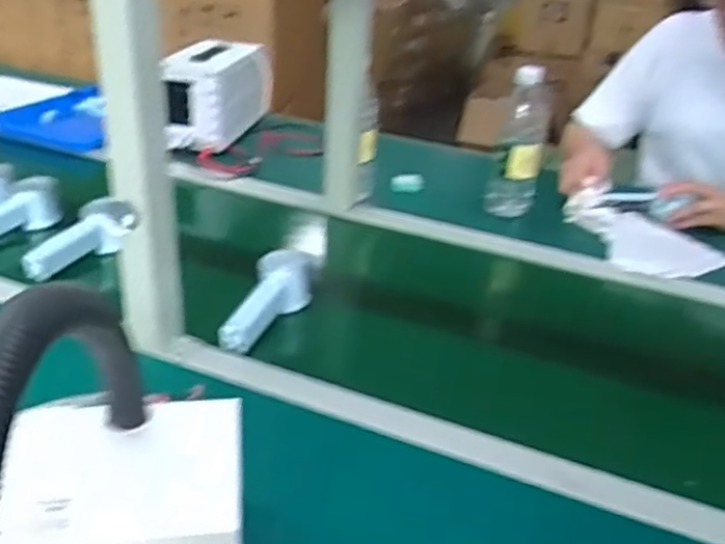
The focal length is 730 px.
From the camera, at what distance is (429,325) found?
1270 mm

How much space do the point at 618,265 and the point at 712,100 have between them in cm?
43.7

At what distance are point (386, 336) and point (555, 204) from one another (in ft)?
1.199

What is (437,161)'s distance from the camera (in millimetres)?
1355

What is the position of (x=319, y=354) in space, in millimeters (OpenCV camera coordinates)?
(-77, 147, 1299)

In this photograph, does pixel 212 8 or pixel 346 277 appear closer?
pixel 346 277

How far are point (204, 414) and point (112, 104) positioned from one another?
30.7 centimetres

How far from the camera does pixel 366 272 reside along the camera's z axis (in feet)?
4.193

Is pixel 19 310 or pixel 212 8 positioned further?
pixel 212 8

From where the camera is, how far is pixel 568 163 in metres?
1.241

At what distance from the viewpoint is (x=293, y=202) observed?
1.155m

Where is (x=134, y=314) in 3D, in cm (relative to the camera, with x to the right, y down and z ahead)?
(-23.5, 4.3, 75.3)

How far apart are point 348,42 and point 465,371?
564mm

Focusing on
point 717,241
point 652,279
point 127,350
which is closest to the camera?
point 127,350

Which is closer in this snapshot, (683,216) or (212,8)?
(683,216)

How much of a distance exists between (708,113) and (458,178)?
1.455 ft

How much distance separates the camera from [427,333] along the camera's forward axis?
1271 mm

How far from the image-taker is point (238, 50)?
4.761 ft

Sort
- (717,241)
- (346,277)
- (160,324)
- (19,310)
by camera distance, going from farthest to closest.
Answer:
1. (346,277)
2. (717,241)
3. (160,324)
4. (19,310)

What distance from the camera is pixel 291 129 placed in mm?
1512

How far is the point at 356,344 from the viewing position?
1.298m

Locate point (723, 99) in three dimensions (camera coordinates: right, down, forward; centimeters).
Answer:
(61.4, -29.4, 124.2)

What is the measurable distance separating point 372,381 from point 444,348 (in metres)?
0.143
